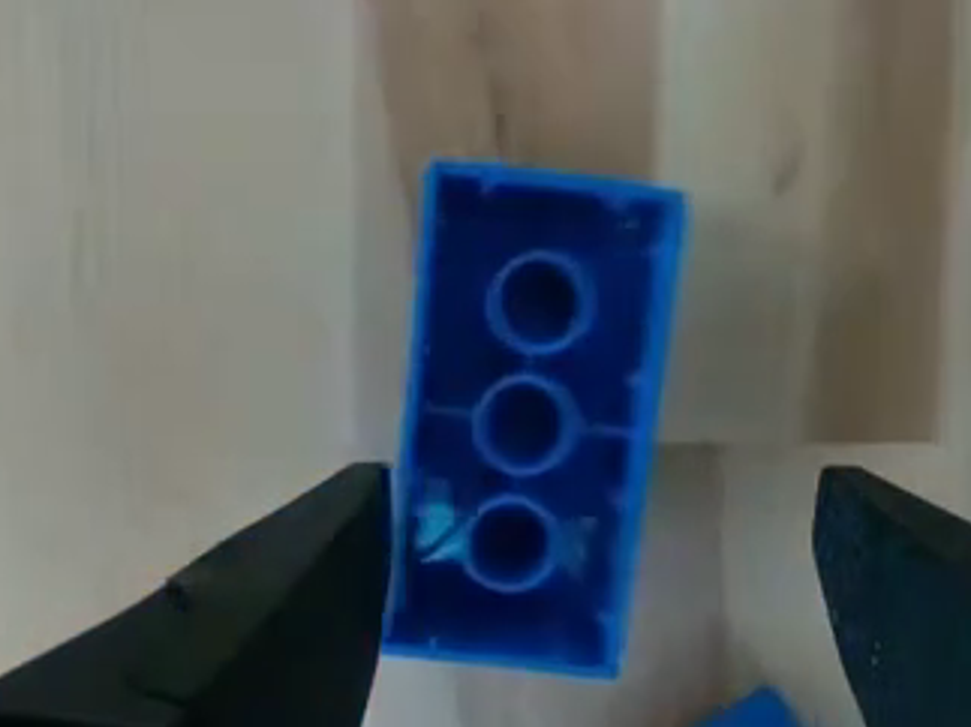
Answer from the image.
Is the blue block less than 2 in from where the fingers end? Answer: Yes
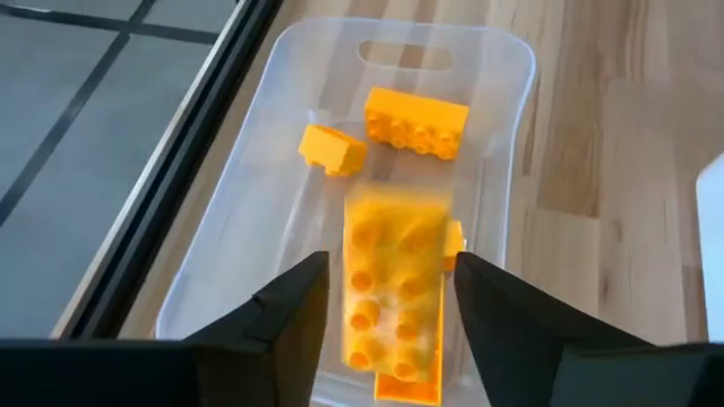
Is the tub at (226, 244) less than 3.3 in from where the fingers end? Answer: No
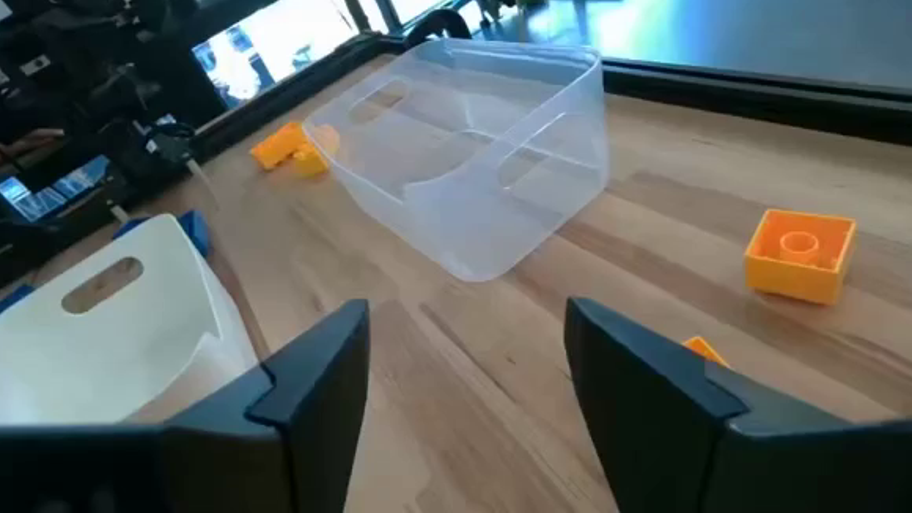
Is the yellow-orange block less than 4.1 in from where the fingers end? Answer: No
